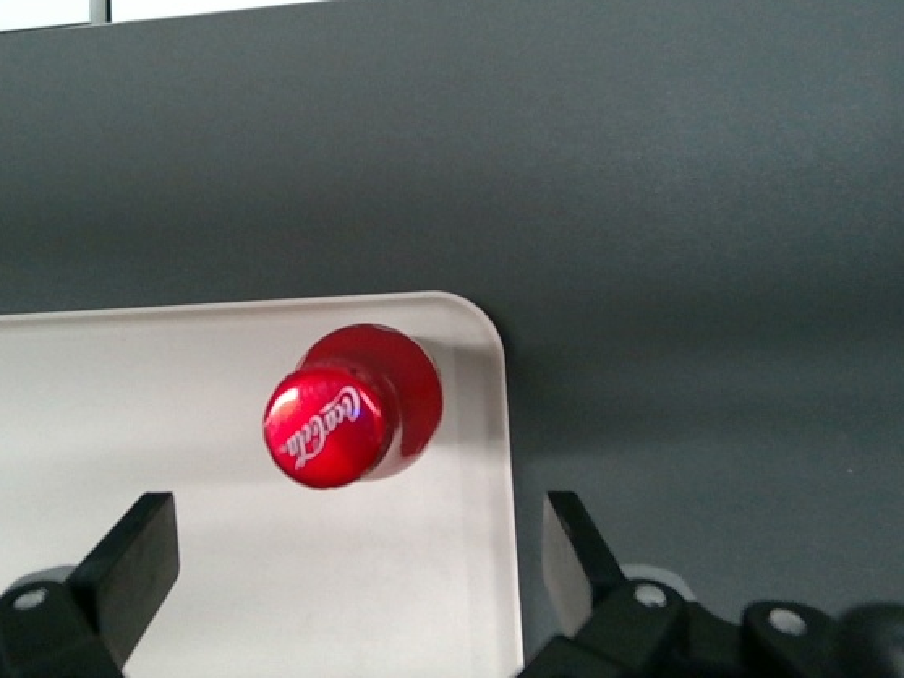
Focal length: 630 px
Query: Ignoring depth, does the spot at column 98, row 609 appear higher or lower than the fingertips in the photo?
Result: Lower
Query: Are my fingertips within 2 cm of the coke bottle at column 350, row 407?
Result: No
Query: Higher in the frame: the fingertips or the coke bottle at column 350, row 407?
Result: The coke bottle at column 350, row 407
